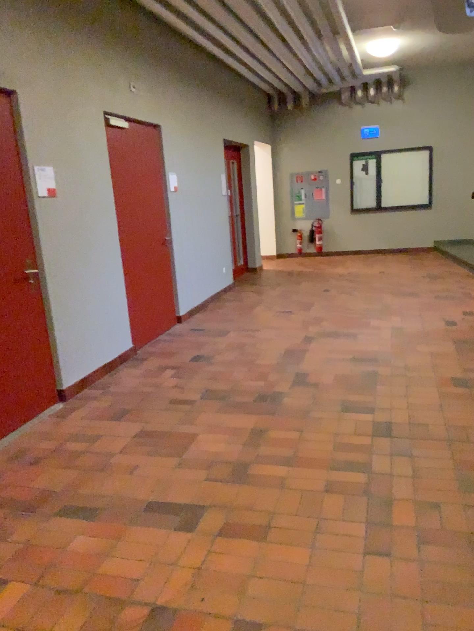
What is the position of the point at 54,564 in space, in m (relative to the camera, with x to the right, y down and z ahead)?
(-0.73, 1.03, 2.10)

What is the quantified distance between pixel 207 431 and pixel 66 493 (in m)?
0.91

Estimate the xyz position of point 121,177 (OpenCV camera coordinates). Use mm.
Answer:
(-1068, -1220, 4871)

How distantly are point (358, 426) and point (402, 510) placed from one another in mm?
853

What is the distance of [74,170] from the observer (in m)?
4.11

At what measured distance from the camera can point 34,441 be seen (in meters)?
3.21

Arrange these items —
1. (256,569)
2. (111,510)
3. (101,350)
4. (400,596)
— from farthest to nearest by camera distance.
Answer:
(101,350) > (111,510) > (256,569) > (400,596)

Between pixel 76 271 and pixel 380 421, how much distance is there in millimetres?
2535

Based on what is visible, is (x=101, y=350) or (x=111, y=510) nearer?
(x=111, y=510)

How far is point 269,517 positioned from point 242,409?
1.22 metres

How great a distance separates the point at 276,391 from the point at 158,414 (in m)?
0.85

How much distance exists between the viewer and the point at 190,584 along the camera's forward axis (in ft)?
6.37

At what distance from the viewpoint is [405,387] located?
3652mm

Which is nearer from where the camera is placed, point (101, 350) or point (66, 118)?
point (66, 118)

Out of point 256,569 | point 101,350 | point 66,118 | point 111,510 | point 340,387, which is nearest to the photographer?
point 256,569

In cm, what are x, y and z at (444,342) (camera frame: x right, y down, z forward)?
(181, 30, 454)

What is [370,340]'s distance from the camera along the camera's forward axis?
4.75 m

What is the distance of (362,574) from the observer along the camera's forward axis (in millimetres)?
1933

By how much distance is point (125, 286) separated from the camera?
16.3 ft

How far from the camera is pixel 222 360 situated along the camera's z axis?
4.52m

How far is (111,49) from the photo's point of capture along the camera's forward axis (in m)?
4.66

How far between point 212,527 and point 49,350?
2.03 meters
